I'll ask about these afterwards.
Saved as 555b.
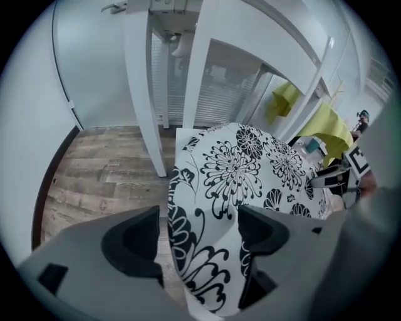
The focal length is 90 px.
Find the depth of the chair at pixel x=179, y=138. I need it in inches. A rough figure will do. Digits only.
8

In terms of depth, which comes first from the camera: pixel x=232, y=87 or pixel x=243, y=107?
pixel x=232, y=87

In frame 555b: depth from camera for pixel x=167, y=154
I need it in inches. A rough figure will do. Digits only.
28

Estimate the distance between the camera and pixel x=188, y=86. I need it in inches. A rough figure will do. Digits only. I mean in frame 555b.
6

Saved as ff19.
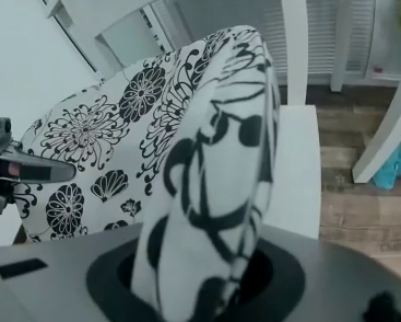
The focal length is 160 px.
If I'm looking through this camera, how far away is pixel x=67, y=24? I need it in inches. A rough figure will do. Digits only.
10

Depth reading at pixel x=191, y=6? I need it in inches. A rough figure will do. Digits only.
24

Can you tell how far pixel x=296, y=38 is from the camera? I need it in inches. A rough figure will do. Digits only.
6

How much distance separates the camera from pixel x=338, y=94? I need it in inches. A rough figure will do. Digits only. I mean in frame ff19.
27

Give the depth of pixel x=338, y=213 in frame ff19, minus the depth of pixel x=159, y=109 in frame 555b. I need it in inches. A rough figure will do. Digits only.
-12

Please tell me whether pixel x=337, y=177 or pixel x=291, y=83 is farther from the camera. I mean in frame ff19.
pixel x=337, y=177

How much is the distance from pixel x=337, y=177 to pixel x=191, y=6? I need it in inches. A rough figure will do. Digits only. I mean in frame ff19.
39

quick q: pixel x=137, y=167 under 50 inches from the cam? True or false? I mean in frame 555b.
True

